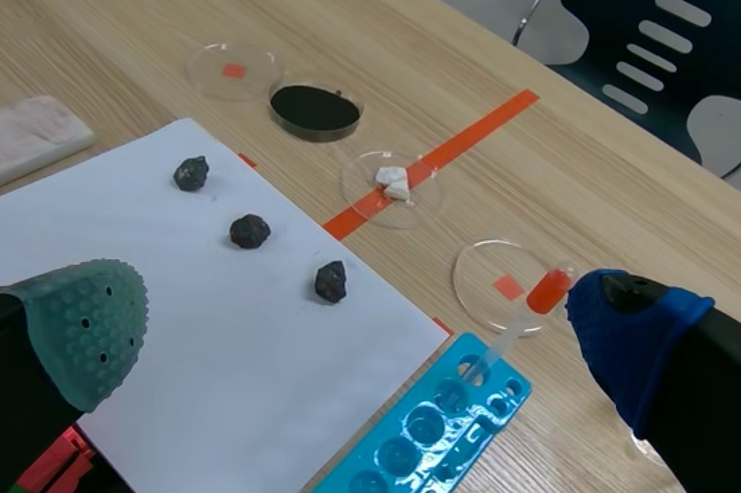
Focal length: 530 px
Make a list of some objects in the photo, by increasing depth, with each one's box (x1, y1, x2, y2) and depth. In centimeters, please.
1. plastic pipette: [463, 262, 578, 383]; 23.5 cm
2. black rock: [315, 261, 347, 304]; 37.0 cm
3. black rock: [230, 214, 272, 249]; 38.0 cm
4. black rock: [173, 156, 210, 192]; 39.9 cm
5. clear petri dish: [452, 239, 547, 332]; 42.5 cm
6. white stone: [385, 179, 410, 203]; 44.4 cm
7. clear petri dish: [340, 150, 444, 230]; 45.0 cm
8. white stone: [375, 167, 407, 187]; 45.1 cm
9. clear petri dish: [269, 75, 364, 142]; 49.1 cm
10. clear petri dish: [187, 43, 284, 101]; 50.0 cm

